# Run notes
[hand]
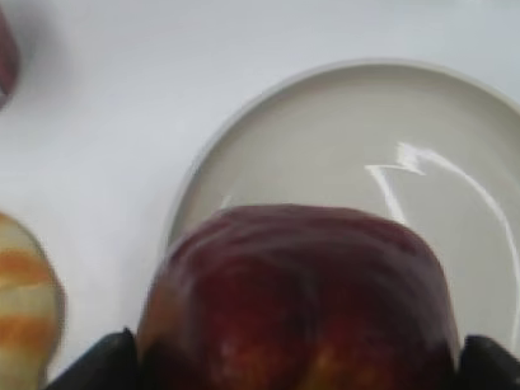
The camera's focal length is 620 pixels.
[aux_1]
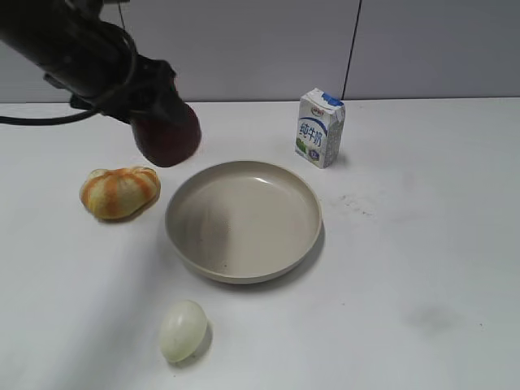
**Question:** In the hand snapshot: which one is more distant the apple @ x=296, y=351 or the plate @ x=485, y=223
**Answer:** plate

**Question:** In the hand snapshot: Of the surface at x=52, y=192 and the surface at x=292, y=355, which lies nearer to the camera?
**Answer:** surface at x=292, y=355

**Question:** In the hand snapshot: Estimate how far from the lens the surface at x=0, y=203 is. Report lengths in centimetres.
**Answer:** 26.5

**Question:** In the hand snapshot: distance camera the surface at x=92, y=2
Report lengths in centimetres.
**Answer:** 29.3

